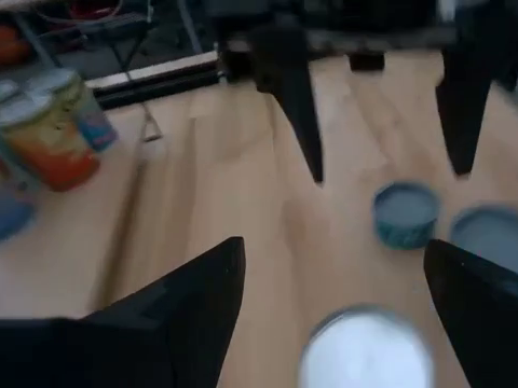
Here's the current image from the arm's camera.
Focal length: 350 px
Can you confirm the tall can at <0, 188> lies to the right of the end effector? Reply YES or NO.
NO

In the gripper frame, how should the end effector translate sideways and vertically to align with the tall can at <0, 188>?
0.340 metres left / 0.060 metres down

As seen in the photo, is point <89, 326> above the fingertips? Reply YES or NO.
NO

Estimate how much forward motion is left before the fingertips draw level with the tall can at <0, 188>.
0.250 metres

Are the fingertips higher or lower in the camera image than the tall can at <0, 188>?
lower

